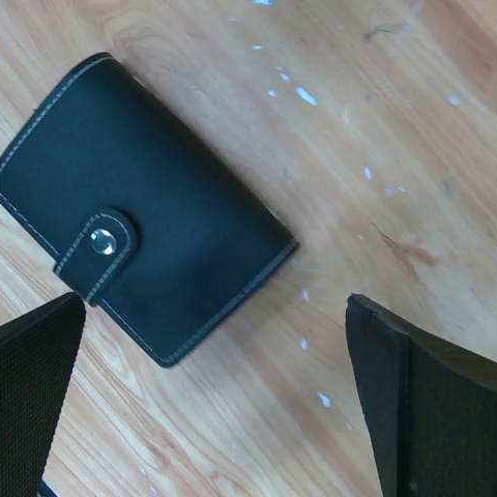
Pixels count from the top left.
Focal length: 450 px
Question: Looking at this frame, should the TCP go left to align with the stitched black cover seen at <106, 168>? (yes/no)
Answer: yes

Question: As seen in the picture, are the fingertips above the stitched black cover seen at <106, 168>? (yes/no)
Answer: No.

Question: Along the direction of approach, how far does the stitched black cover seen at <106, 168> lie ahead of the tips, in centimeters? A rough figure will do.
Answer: 5 centimeters or so.

